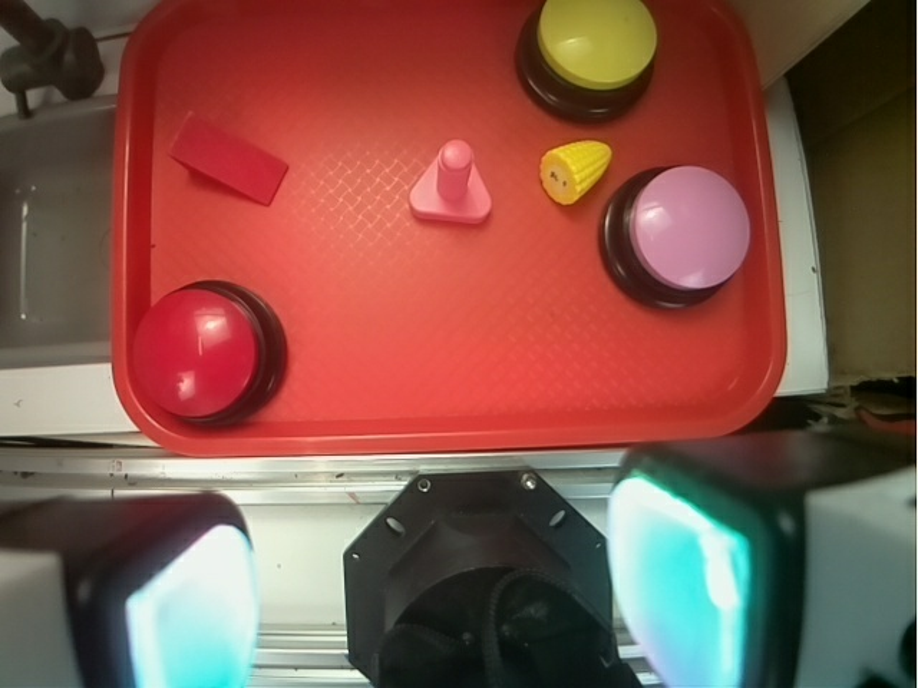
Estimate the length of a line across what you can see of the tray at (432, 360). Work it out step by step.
Actual size ≈ 41.4 cm
Edge pixels: (114, 228), (776, 228)
Apparent size = 776 - 114 = 662 px
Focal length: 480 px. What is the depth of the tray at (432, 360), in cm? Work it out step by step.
Depth = focal length · actual size / apparent size = 480 · 41.4 / 662 = 30.0 cm
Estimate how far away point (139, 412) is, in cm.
27.2
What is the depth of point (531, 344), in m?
0.294
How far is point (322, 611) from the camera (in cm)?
28.7
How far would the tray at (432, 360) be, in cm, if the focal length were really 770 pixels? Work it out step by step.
Depth = focal length · actual size / apparent size = 770 · 41.4 / 662 = 48.2 cm
